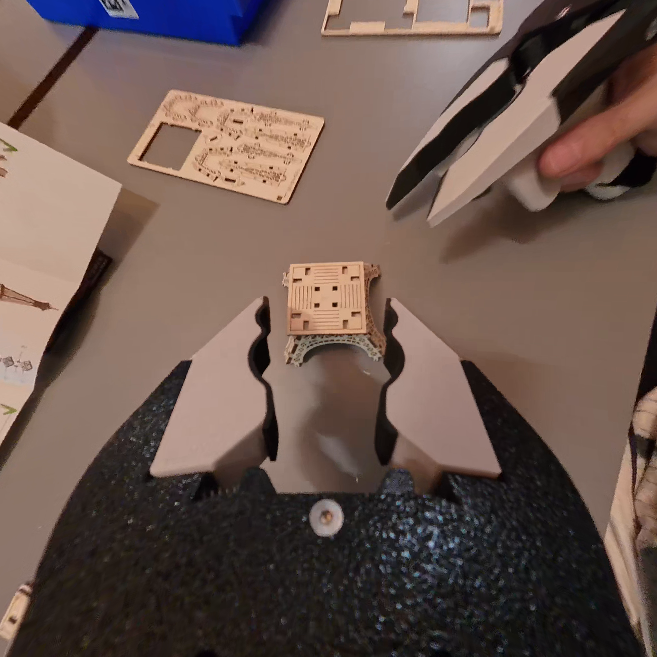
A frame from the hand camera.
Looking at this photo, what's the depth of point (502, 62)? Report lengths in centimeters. 16 centimeters
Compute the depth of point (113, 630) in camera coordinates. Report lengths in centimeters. 4 centimeters
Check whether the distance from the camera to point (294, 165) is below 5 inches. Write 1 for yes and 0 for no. 0
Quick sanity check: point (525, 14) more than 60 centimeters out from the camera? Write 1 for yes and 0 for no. 0
